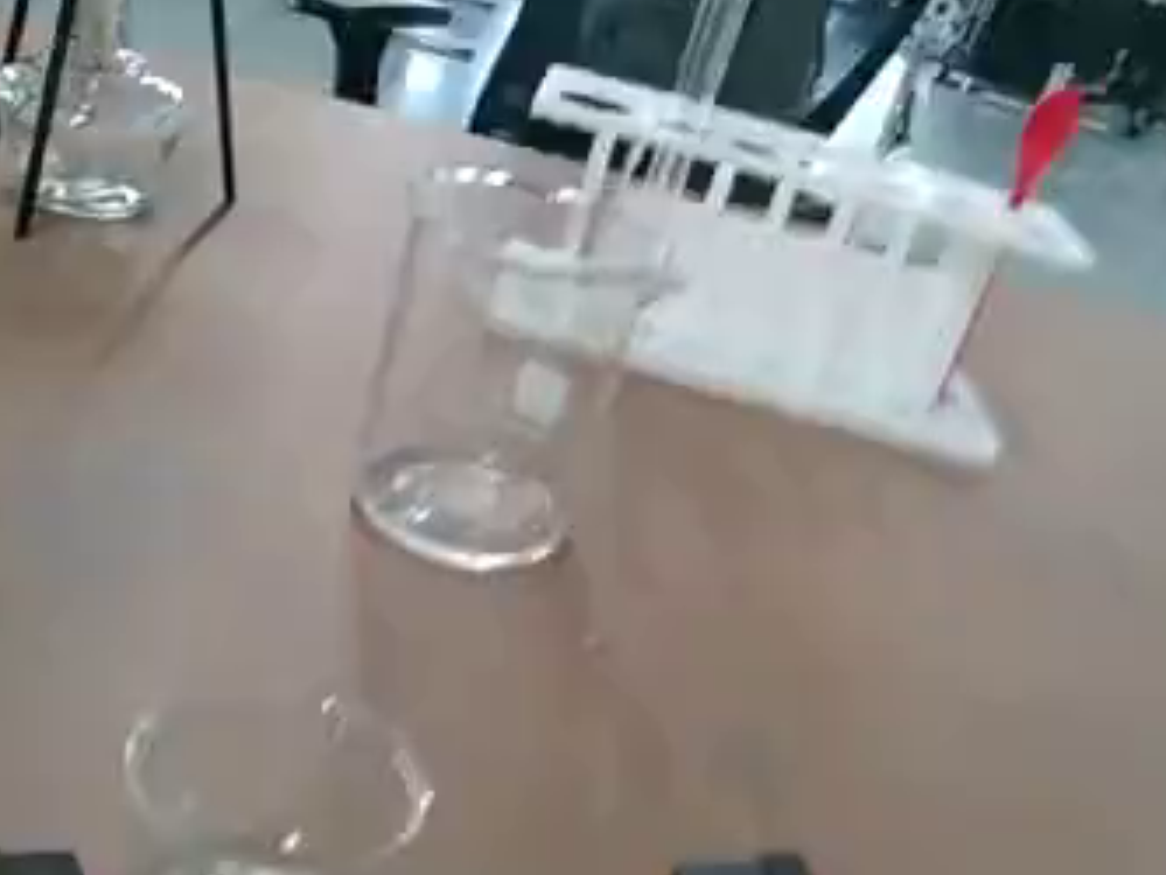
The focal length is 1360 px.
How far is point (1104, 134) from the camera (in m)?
5.955
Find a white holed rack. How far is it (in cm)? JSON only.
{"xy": [824, 299], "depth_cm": 56.3}
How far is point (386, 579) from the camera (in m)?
0.385
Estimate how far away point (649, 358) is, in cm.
55.9
